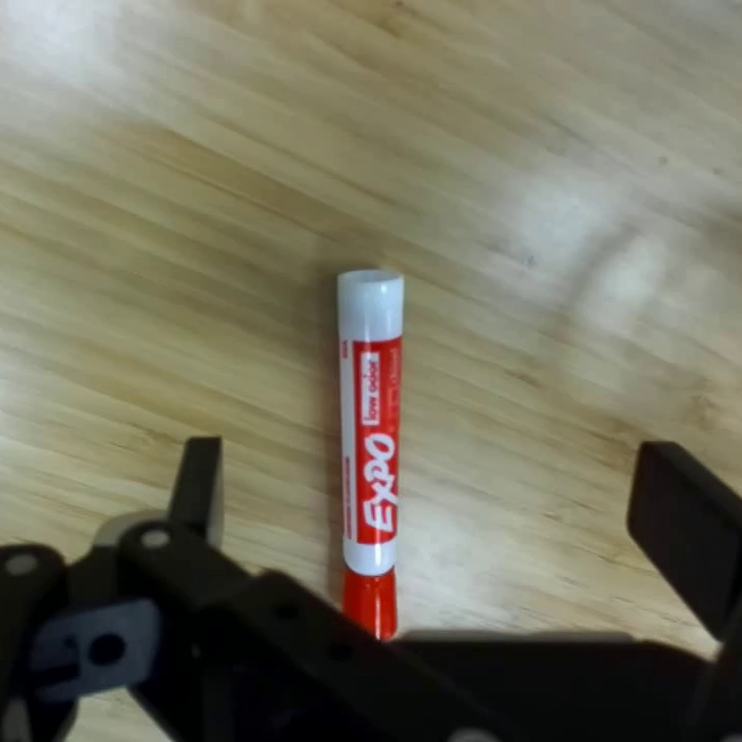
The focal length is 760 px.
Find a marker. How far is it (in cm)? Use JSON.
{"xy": [370, 290], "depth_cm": 20.1}
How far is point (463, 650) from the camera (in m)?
0.094
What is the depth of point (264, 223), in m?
0.210
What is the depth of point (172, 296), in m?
0.213
